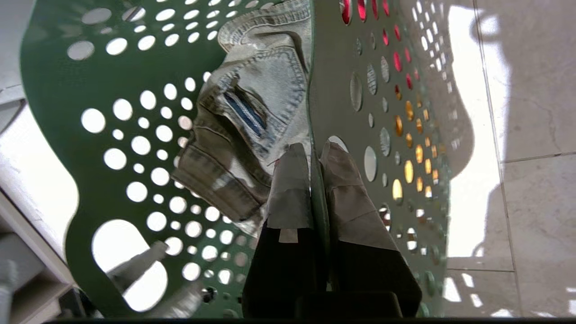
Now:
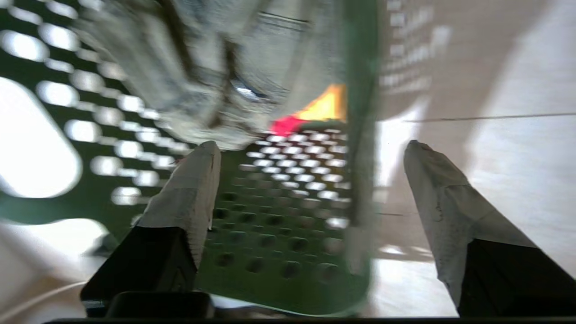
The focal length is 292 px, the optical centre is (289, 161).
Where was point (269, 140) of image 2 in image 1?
hidden
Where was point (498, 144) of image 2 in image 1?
out of view
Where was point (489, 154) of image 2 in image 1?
out of view
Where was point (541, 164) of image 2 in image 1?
out of view
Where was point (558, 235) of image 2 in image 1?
out of view
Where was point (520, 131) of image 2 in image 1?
out of view
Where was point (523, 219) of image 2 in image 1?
out of view
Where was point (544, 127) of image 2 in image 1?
out of view
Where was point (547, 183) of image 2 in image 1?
out of view
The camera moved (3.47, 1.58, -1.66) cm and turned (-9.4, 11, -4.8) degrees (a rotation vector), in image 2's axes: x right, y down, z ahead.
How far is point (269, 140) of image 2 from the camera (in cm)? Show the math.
Match in image 1: hidden, so can't triangulate
Depth ≈ 46.9 cm
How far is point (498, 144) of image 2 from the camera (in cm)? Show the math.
Match in image 1: out of view, so can't triangulate
Depth ≈ 42.4 cm
